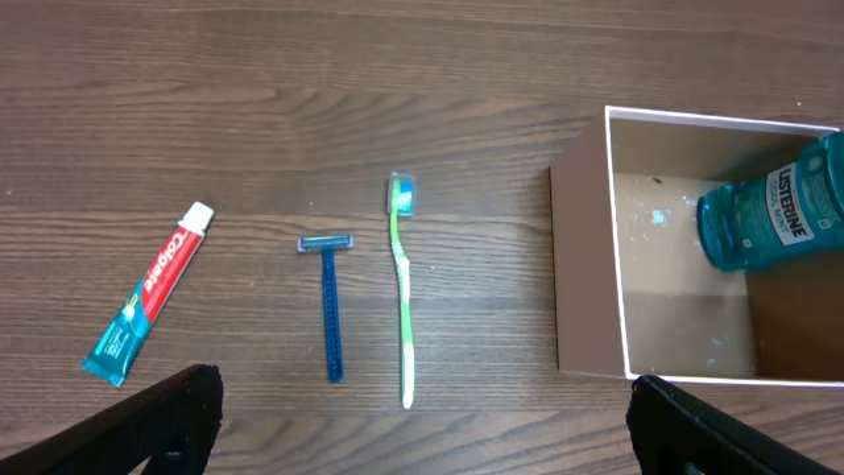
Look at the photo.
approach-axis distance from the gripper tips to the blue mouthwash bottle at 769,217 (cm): 23.0
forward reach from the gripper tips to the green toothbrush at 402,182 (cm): 28.1
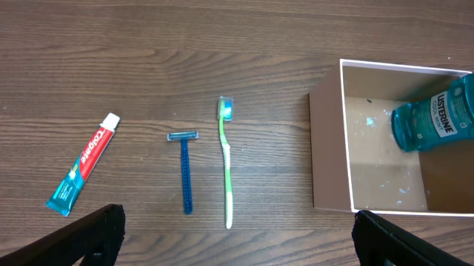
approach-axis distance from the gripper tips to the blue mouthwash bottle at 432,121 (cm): 23.0
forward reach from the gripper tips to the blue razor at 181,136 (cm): 23.4
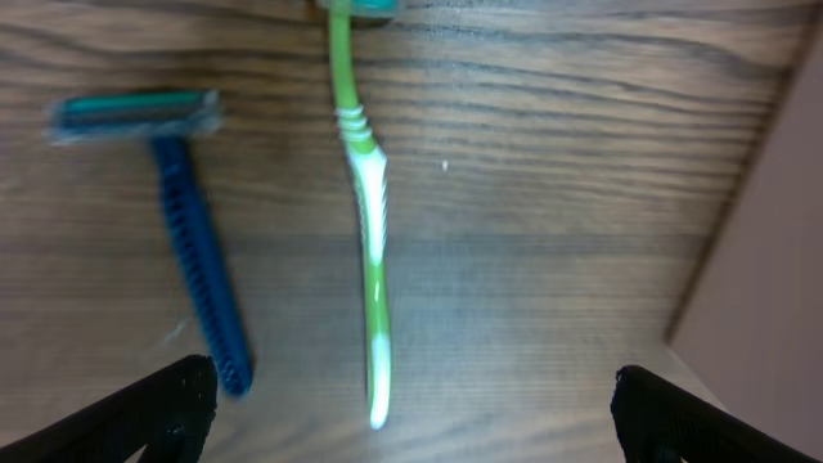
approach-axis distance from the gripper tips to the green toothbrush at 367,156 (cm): 5.8
